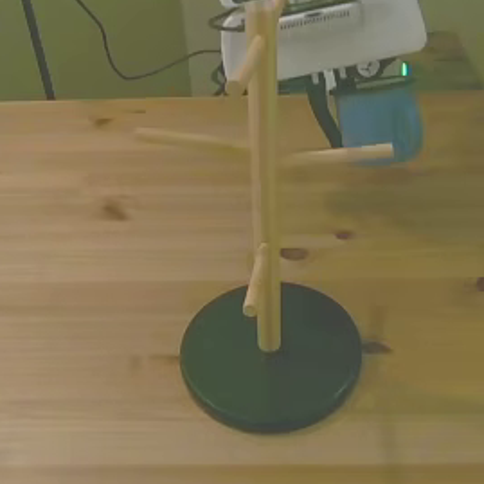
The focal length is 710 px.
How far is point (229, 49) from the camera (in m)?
0.687
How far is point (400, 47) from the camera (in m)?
0.674
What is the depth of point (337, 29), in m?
0.675
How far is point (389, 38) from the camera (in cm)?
67.3
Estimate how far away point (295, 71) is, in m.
0.691
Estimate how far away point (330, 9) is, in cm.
67.0
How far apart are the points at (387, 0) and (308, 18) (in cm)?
7.6
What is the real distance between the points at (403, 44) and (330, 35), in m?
0.070
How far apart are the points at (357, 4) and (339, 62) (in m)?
0.057
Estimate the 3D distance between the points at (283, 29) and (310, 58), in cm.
3.8
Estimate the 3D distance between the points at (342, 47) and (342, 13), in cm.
3.2
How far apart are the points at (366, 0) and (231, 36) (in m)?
0.132
